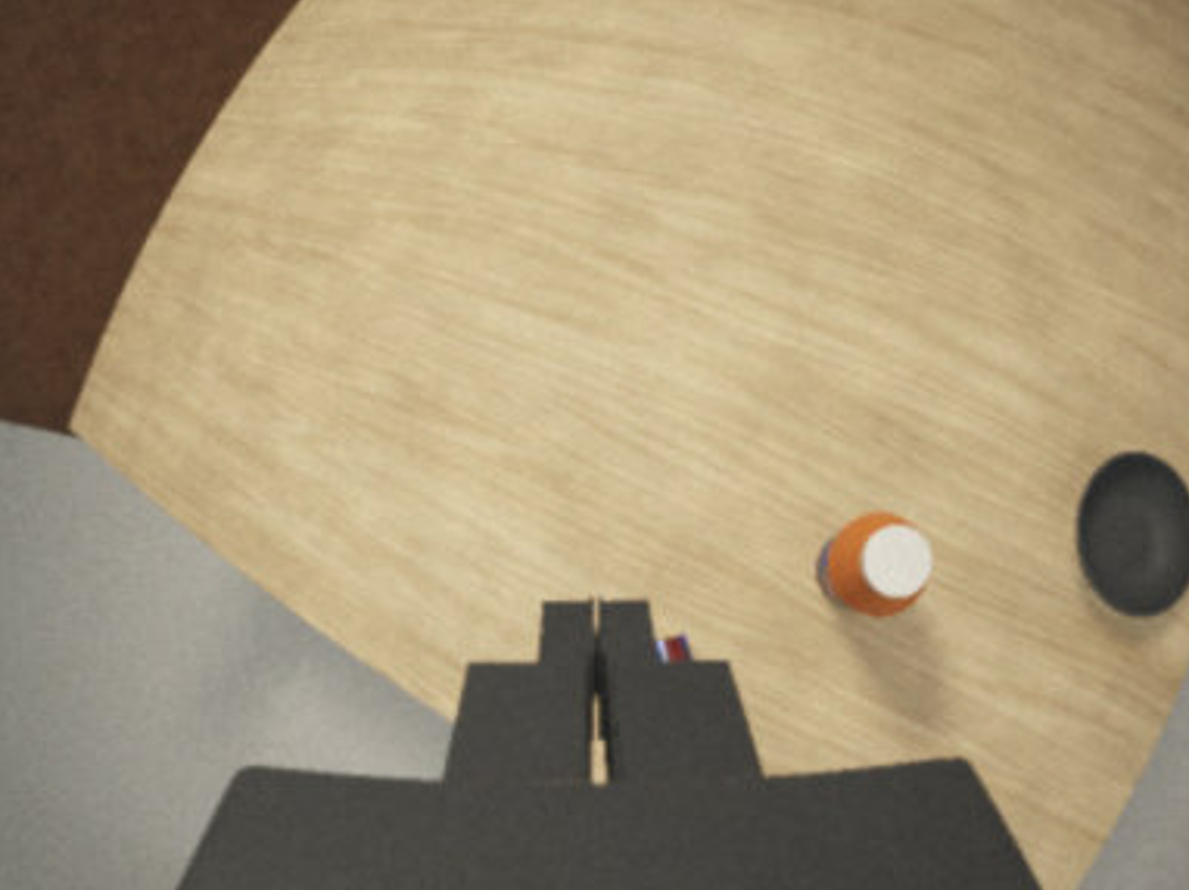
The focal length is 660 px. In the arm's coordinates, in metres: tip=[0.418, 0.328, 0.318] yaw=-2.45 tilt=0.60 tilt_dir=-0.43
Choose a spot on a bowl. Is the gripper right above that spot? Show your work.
Bowl: pixel (1137, 533)
Going straight down, the gripper lands at: (712, 604)
Error right in the image: about 0.305 m
Error up in the image: about 0.038 m
Image right, in the arm's axes = (cos(yaw), sin(yaw)) = (cos(-2.45), sin(-2.45)) = (-0.770, -0.638)
Image up, in the arm's axes = (-sin(yaw), cos(yaw)) = (0.638, -0.770)
Move = error right * image right + error up * image up = 0.305 * (-0.770, -0.638) + 0.038 * (0.638, -0.770) = (-0.211, -0.224) m
Goal = tip + move = (0.418, 0.328) + (-0.211, -0.224) = (0.207, 0.104) m
Distance to move = sqrt((-0.211)^2 + (-0.224)^2) = 0.308 m
Lined up (within 0.02 m)? 0.308 >= 0.02, so no
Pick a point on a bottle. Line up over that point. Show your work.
Bottle: pixel (885, 564)
Going straight down, the gripper lands at: (712, 604)
Error right in the image: about 0.087 m
Error up in the image: about 0.019 m
Image right, in the arm's axes = (cos(yaw), sin(yaw)) = (cos(-2.45), sin(-2.45)) = (-0.770, -0.638)
Image up, in the arm's axes = (-sin(yaw), cos(yaw)) = (0.638, -0.770)
Move = error right * image right + error up * image up = 0.087 * (-0.770, -0.638) + 0.019 * (0.638, -0.770) = (-0.055, -0.070) m
Goal = tip + move = (0.418, 0.328) + (-0.055, -0.070) = (0.363, 0.258) m
Distance to move = sqrt((-0.055)^2 + (-0.070)^2) = 0.089 m
Lined up to begin with (within 0.02 m)? 0.089 >= 0.02, so no
